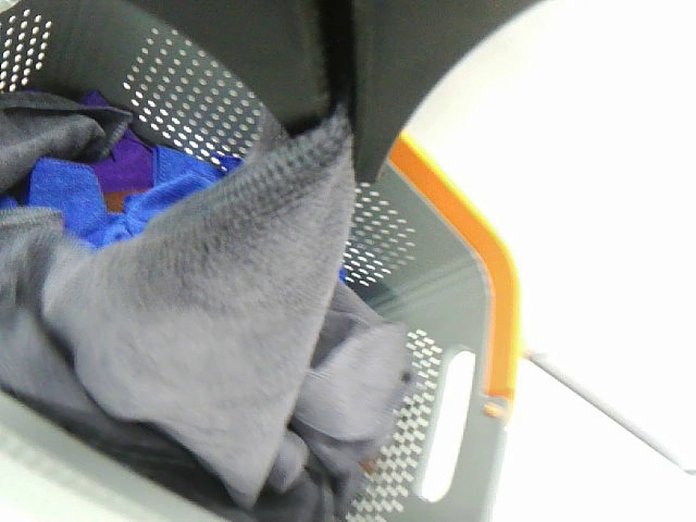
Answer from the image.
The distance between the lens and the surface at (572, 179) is 54.2 cm.
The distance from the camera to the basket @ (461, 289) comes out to 42.0 cm.
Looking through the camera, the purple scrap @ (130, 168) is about 42.0 cm away.
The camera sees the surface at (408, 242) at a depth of 44.1 cm.
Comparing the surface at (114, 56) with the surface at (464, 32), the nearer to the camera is the surface at (464, 32).
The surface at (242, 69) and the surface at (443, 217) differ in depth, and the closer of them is the surface at (242, 69).
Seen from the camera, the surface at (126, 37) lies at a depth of 37.6 cm.
